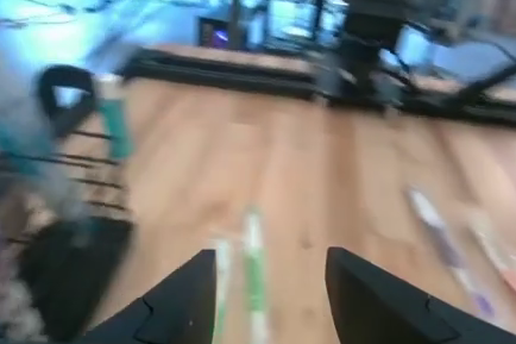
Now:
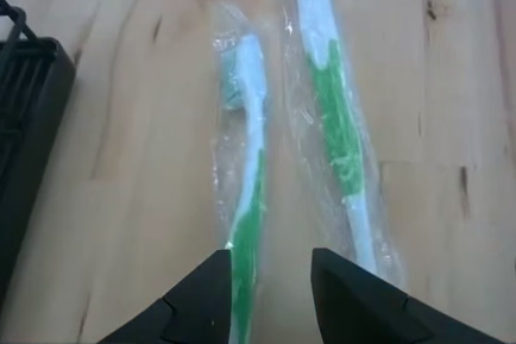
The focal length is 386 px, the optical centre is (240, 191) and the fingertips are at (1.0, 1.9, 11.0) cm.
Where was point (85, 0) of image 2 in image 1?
[144, 202]
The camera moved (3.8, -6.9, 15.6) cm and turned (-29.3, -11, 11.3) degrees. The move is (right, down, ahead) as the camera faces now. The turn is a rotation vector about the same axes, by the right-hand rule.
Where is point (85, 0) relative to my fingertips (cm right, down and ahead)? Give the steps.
Same point in image 1: (144, 202)
Lens distortion: small
Corrected for the turn = (144, 202) rotated by (29.3, 11, -11.3) degrees = (198, 6)
Parallax in x = 198 - 85 = 113 px
Pixels from centre = 198 - 240 = -42 px
Depth = (focal length * move right - pixels from centre * move ahead) / parallax = (386 * 3.8 - (-42) * 15.6) / 113 = (1466.8 - (-655.2)) / 113 = 2122 / 113 = 18.8 cm
Right of the camera = (x - centre x) * depth / focal length = (85 - 240) * 18.8 / 386 = -7.5 cm
Down from the camera = (y - centre y) * depth / focal length = (0 - 191) * 18.8 / 386 = -9.3 cm
From the fingertips = (right, down, depth) - fingertips = (-7.5, -9.3, 18.8) - (1.0, 1.9, 11.0) = (-8.5, -11.2, 7.8) cm
If I closed now, would that point be between the fingertips? no
